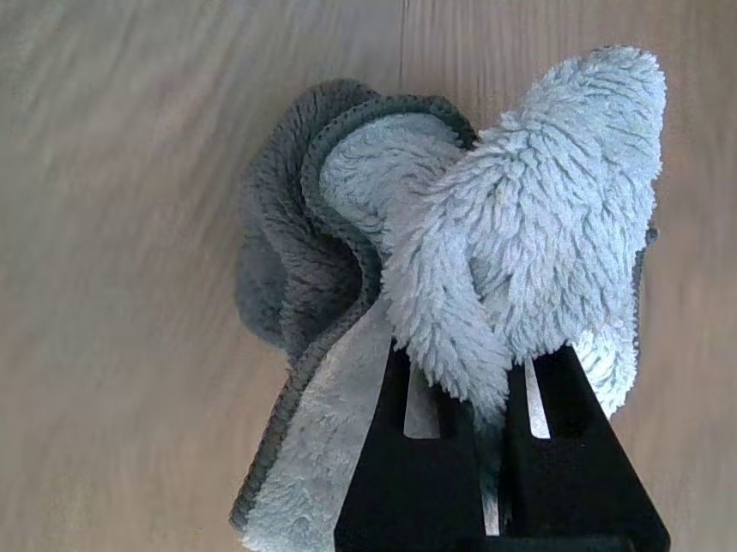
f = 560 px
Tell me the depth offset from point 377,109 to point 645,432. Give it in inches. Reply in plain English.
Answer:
By about 4.4 inches.
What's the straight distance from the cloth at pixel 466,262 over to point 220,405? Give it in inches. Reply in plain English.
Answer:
Looks like 6.3 inches.
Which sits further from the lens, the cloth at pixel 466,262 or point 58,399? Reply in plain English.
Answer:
Point 58,399 is farther.
